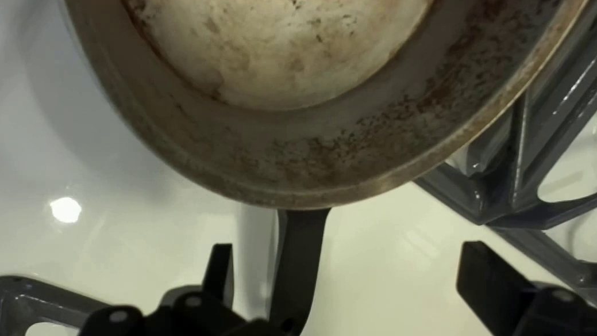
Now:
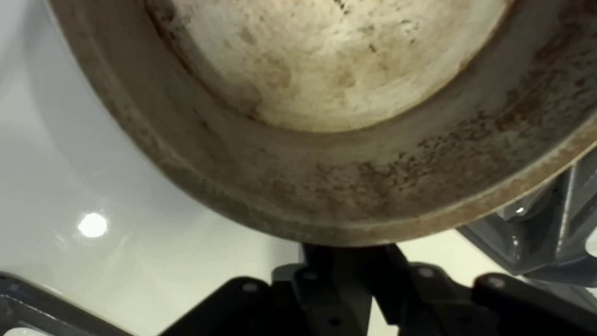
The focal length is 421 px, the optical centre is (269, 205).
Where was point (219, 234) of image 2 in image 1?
[214, 217]
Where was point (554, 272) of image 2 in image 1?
[512, 219]
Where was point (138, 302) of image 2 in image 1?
[146, 287]
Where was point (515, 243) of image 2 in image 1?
[477, 196]
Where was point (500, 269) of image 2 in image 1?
[465, 221]
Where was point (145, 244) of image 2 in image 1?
[147, 234]
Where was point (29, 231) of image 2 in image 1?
[37, 234]
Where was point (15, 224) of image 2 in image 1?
[24, 229]
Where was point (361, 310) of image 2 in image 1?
moved
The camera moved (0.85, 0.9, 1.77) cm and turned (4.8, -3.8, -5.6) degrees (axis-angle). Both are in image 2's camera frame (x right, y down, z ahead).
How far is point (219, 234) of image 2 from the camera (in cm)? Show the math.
In image 1: (214, 217)
Lens distortion: small
Without the rotation = (214, 217) rotated by (-4.8, 3.8, 5.6) degrees = (239, 248)
Shift in x = 239 - 219 = 20 px
Pixels from centre = 239 - 269 = -30 px
Depth = (focal length * move right - pixels from centre * move ahead) / shift = (421 * 0.85 - (-30) * 1.77) / 20 = (357.85 - (-53.1)) / 20 = 410.95 / 20 = 20.5 cm
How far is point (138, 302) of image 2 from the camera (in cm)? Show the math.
In image 1: (146, 287)
Lens distortion: small
Without the rotation = (146, 287) rotated by (-4.8, 3.8, 5.6) degrees = (165, 311)
Shift in x = 165 - 138 = 27 px
Pixels from centre = 165 - 269 = -104 px
Depth = (focal length * move right - pixels from centre * move ahead) / shift = (421 * 0.85 - (-104) * 1.77) / 27 = (357.85 - (-184.08)) / 27 = 541.93 / 27 = 20.1 cm
